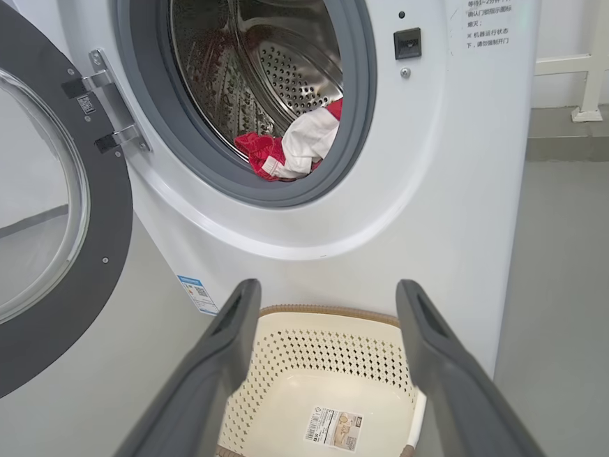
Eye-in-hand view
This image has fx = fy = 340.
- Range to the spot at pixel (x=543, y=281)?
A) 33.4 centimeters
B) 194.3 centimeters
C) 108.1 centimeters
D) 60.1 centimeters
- D
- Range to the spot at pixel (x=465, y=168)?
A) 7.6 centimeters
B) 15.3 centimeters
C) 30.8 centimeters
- C
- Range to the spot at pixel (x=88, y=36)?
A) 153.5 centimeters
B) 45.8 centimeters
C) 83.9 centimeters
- B
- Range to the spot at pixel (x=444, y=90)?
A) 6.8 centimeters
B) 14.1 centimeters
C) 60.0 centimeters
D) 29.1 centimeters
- D
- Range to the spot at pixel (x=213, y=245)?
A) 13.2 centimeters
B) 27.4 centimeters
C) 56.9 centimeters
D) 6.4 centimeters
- C
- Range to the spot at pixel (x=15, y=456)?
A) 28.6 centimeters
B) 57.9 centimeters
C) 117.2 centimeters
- B
